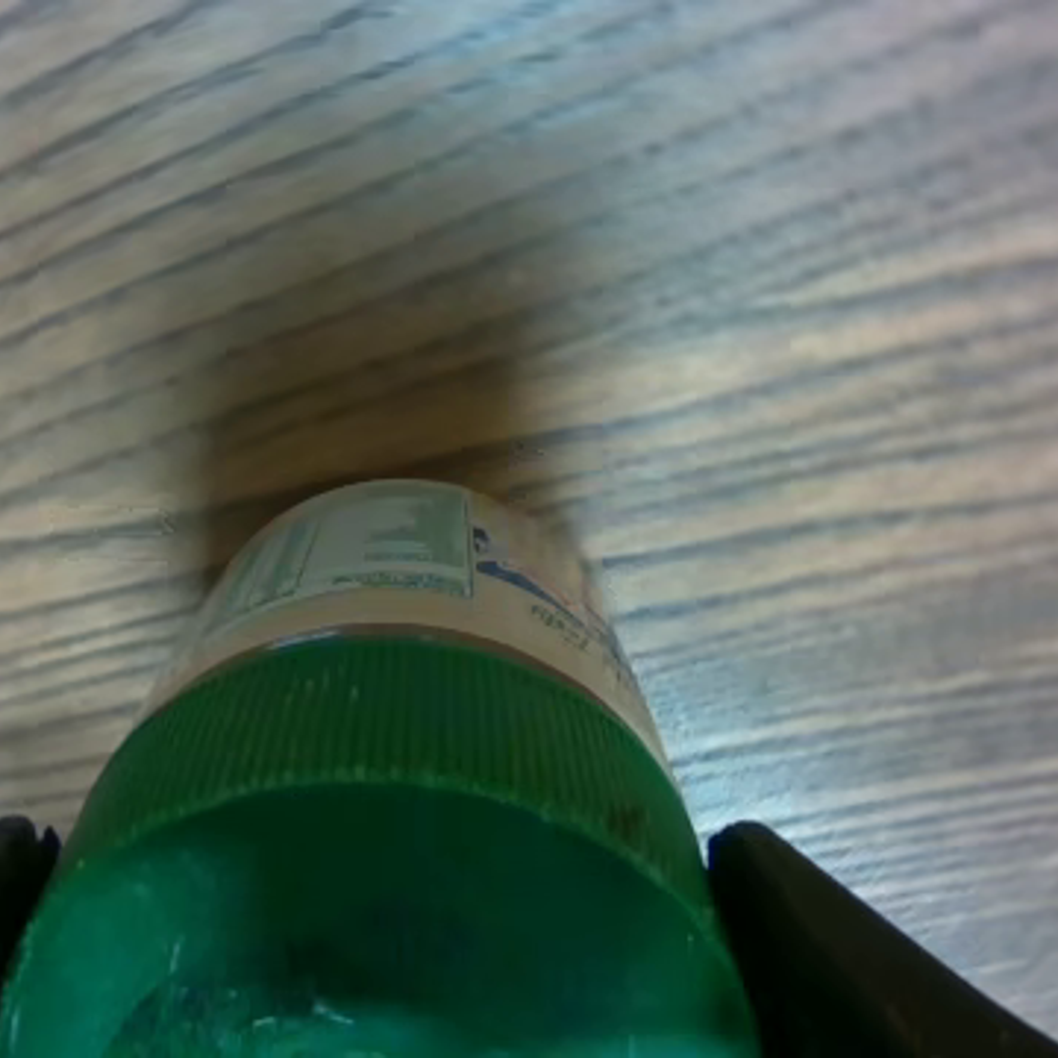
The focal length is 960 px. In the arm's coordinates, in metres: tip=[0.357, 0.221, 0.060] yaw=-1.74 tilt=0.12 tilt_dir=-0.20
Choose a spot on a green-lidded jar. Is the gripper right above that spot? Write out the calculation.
Green-lidded jar: pixel (377, 871)
Going straight down, the gripper lands at: (404, 874)
Gap right in the image ≈ -0.002 m
Gap up in the image ≈ 0.015 m
Image right, in the arm's axes = (cos(yaw), sin(yaw)) = (cos(-1.74), sin(-1.74)) = (-0.168, -0.986)
Image up, in the arm's axes = (-sin(yaw), cos(yaw)) = (0.986, -0.168)
Move = gap right × image right + gap up × image up = -0.002 × (-0.168, -0.986) + 0.015 × (0.986, -0.168) = (0.015, -0.001) m
New position = tip + move = (0.357, 0.221) + (0.015, -0.001) = (0.372, 0.220) m
Distance to move = √(0.015² + (-0.001)²) = 0.015 m
Lined up (within 0.02 m)? 0.015 < 0.02, so yes
